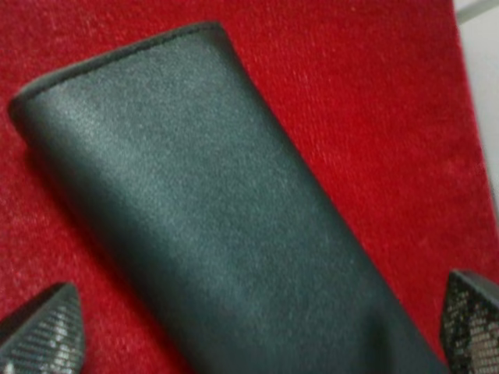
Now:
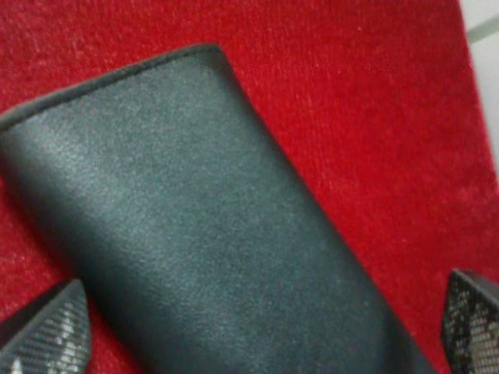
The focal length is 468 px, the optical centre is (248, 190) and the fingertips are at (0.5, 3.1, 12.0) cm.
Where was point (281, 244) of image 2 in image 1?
[276, 205]
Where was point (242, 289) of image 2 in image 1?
[240, 244]
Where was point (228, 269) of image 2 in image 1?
[228, 226]
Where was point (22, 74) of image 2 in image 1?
[40, 49]
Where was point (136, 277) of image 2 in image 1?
[147, 231]
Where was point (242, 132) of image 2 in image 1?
[241, 103]
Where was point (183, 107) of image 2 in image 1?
[188, 80]
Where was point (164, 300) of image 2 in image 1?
[171, 252]
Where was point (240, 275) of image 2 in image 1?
[239, 232]
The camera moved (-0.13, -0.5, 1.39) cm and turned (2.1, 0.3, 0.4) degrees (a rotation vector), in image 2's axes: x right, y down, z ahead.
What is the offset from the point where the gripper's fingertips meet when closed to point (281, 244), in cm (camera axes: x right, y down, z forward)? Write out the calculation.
Same point in image 1: (276, 205)
Lens distortion: small
With the camera's turn undone = (276, 205) rotated by (-2.1, -0.3, -0.4) degrees = (274, 222)
Shift in y = 222 - 244 = -22 px
Pixels from centre = 222 - 190 = 32 px
Depth = (focal length * move down - pixels from centre * move ahead) / shift = (468 * (-0.5) - 32 * 1.39) / (-22) = (-234 - 44.48) / (-22) = -278.48 / (-22) = 12.7 cm
Right of the camera = (x - centre x) * depth / focal length = (281 - 248) * 12.7 / 468 = 0.9 cm
Down from the camera = (y - centre y) * depth / focal length = (244 - 190) * 12.7 / 468 = 1.5 cm
From the fingertips = (right, down, depth) - fingertips = (0.9, 1.5, 12.7) - (0.5, 3.1, 12.0) = (0.4, -1.6, 0.7) cm
Between the fingers? maybe
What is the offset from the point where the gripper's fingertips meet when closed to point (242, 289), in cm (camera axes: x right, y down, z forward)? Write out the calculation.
Same point in image 1: (240, 244)
Lens distortion: small
With the camera's turn undone = (240, 244) rotated by (-2.1, -0.3, -0.4) degrees = (238, 262)
Shift in y = 262 - 289 = -27 px
Pixels from centre = 262 - 190 = 72 px
Depth = (focal length * move down - pixels from centre * move ahead) / shift = (468 * (-0.5) - 72 * 1.39) / (-27) = (-234 - 100.08) / (-27) = -334.08 / (-27) = 12.4 cm
Right of the camera = (x - centre x) * depth / focal length = (242 - 248) * 12.4 / 468 = -0.2 cm
Down from the camera = (y - centre y) * depth / focal length = (289 - 190) * 12.4 / 468 = 2.6 cm
From the fingertips = (right, down, depth) - fingertips = (-0.2, 2.6, 12.4) - (0.5, 3.1, 12.0) = (-0.7, -0.5, 0.4) cm
Between the fingers? maybe
